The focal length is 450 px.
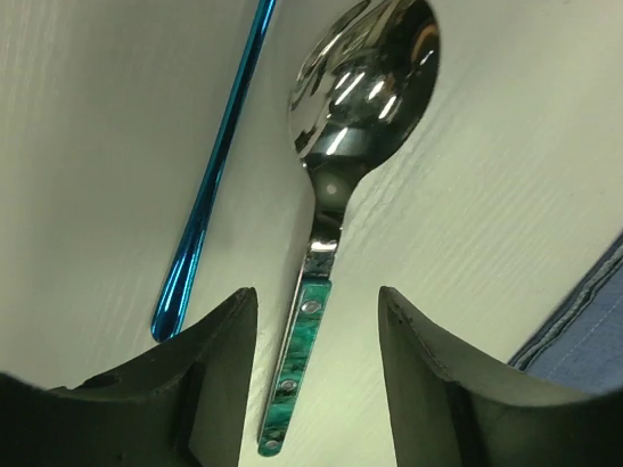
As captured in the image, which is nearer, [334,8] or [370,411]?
[334,8]

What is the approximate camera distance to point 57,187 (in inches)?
5.54

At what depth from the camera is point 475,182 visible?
16.4cm

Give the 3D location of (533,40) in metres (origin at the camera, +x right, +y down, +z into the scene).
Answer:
(0.070, -0.061, 0.140)

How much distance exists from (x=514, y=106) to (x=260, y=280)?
11.0cm

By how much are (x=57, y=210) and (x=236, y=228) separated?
0.191ft

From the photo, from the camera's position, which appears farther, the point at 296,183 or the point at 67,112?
the point at 296,183

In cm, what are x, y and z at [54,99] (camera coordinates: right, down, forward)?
(-7.4, -3.8, 12.7)

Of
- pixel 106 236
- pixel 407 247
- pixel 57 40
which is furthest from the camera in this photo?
pixel 407 247

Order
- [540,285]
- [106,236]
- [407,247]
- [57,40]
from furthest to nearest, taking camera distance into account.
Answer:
1. [540,285]
2. [407,247]
3. [106,236]
4. [57,40]

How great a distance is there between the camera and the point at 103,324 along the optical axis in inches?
6.73

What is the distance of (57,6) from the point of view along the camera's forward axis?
0.381 ft

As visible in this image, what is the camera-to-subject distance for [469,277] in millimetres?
188

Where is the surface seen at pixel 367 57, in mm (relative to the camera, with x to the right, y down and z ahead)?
(15, -47, 119)

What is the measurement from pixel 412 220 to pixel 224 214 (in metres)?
0.070

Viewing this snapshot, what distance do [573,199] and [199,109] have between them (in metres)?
0.145

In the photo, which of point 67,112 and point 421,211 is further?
point 421,211

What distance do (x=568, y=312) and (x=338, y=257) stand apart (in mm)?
120

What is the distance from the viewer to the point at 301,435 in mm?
227

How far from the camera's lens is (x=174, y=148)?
14.0 cm

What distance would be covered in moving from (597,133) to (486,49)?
2.29 inches

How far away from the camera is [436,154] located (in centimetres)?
15.6

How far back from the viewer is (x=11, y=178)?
13.7cm
